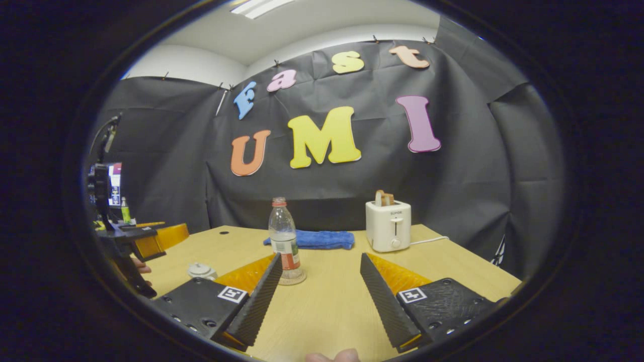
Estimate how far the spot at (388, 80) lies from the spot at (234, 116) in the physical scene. They're about 1.249 meters apart.
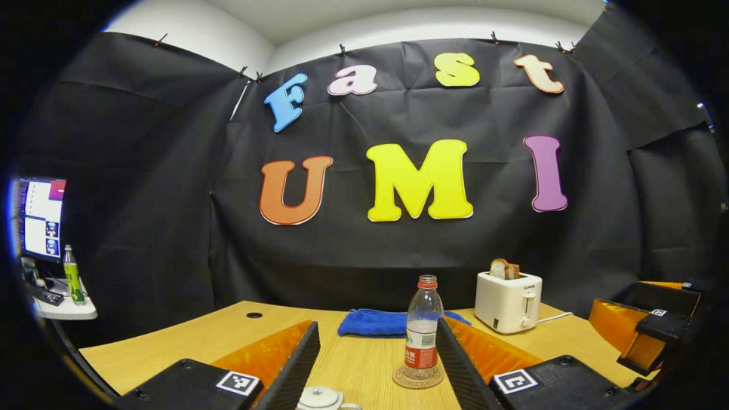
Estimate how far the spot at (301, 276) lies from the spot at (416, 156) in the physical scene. They're about 0.606 meters apart.
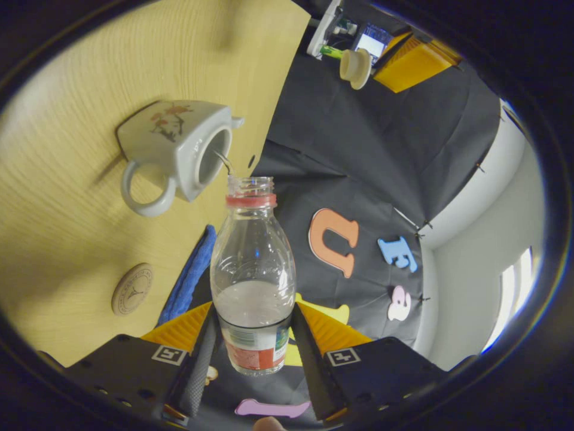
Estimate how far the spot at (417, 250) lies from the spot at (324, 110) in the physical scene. They're about 1.481 meters apart.
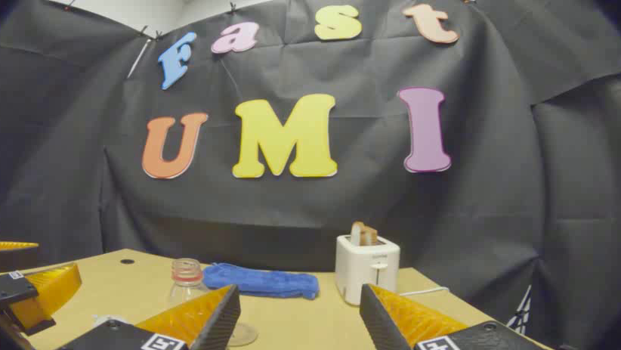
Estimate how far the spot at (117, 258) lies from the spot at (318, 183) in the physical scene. They're about 0.857 meters apart.
